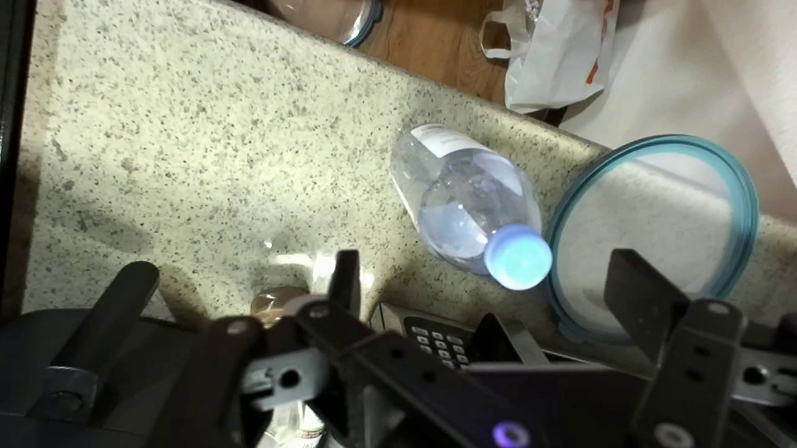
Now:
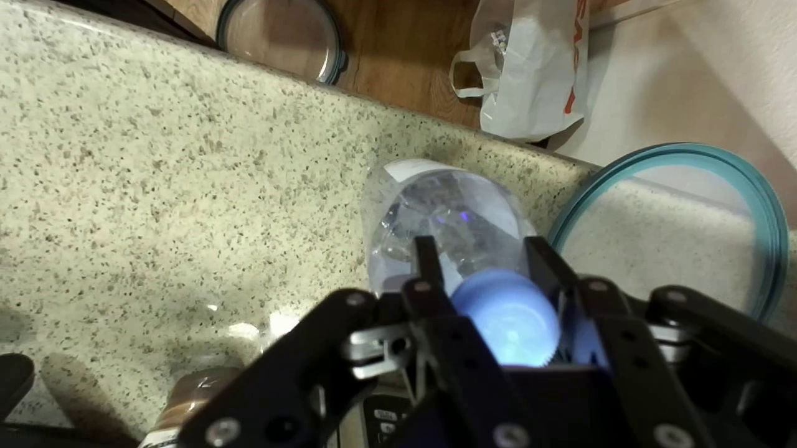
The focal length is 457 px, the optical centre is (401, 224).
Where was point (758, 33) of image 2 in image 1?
[775, 28]
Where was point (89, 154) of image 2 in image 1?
[203, 110]
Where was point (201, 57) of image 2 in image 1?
[296, 37]
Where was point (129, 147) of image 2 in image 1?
[234, 106]
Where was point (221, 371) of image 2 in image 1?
[289, 289]
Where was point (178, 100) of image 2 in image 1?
[275, 71]
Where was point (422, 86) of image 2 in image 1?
[452, 42]
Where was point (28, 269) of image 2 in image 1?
[151, 197]
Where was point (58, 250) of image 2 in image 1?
[174, 184]
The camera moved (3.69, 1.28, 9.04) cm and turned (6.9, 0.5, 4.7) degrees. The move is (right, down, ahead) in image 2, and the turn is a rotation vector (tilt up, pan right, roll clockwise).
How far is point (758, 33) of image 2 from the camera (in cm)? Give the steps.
Match in image 1: (775, 28)
Lens distortion: small
Corrected for the turn = (775, 28) rotated by (-6.9, -0.5, -4.7) degrees = (737, 64)
Shift in y = 64 - 33 = 31 px
Pixels from centre = 64 - 224 = -160 px
Depth = (focal length · move down - pixels from centre · move ahead) / shift = (457 · 1.28 - (-160) · 9.04) / 31 = (584.96 - (-1446.4)) / 31 = 2031.36 / 31 = 65.5 cm
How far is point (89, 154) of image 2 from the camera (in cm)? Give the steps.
Match in image 1: (203, 110)
Lens distortion: small
Corrected for the turn = (203, 110) rotated by (-6.9, -0.5, -4.7) degrees = (196, 183)
Shift in x = 196 - 89 = 107 px
Pixels from centre = 196 - 401 = -205 px
Depth = (focal length · move right - pixels from centre · move ahead) / shift = (457 · 3.69 - (-205) · 9.04) / 107 = (1686.33 - (-1853.2)) / 107 = 3539.53 / 107 = 33.1 cm
